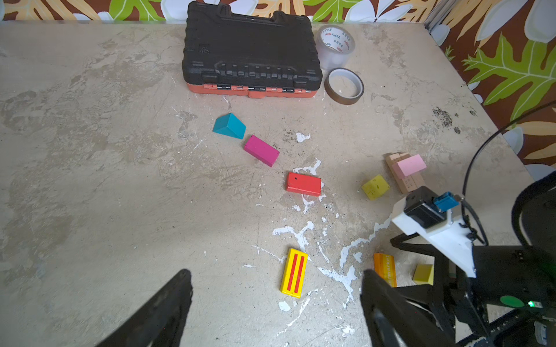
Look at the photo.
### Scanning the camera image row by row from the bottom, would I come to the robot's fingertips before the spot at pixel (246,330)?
no

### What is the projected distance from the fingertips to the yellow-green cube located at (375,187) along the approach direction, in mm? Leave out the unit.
234

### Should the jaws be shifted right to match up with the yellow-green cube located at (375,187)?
yes

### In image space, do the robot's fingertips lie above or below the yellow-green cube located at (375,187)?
below

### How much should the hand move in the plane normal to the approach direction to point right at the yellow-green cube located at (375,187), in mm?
178 to the right, then 91 down

